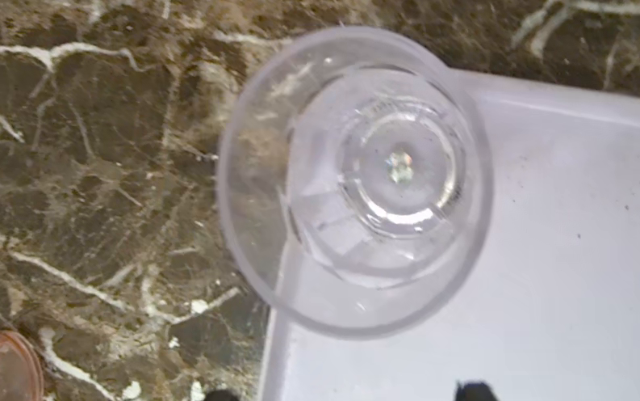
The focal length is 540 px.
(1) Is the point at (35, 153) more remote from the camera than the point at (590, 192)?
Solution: Yes
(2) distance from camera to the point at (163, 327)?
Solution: 29.7 cm.
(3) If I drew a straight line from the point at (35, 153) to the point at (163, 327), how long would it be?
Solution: ~12.0 cm
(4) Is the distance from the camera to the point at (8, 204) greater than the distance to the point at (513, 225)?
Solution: Yes
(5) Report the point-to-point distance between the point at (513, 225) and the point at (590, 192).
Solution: Somewhere around 3.3 cm.
